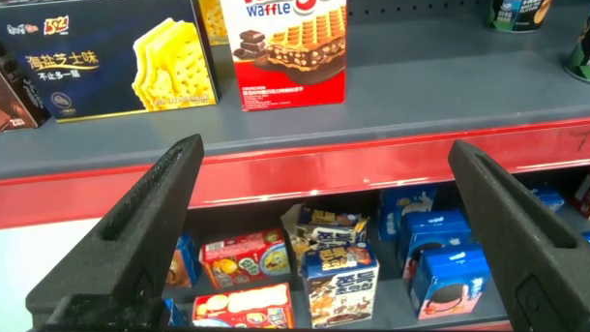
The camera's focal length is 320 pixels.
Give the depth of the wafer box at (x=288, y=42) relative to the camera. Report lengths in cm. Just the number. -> 25.8
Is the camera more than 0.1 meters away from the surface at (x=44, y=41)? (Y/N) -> Y
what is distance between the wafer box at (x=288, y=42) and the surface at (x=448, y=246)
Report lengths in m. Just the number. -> 0.405
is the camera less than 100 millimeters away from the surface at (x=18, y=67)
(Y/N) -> N
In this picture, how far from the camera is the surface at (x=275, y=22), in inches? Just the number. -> 9.8
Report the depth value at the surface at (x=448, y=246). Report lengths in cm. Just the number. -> 49.1
